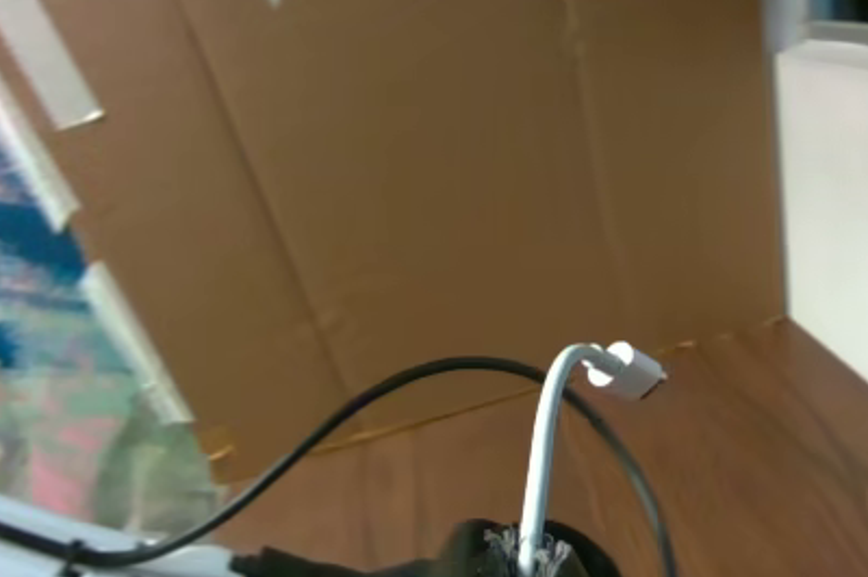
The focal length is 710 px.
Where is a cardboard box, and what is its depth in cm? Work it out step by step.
Location: (419, 163)
Edge pixels: (87, 248), (761, 46)
Size in the image = sqrt((761 - 87)**2 + (248 - 46)**2) = 704 px
Physical size ~ 80.2 cm
Depth = focal length * physical size / size in the image = 710 * 80.2 / 704 = 80.9 cm
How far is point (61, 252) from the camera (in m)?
0.802
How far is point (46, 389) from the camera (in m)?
0.878
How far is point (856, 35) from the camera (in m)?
0.702
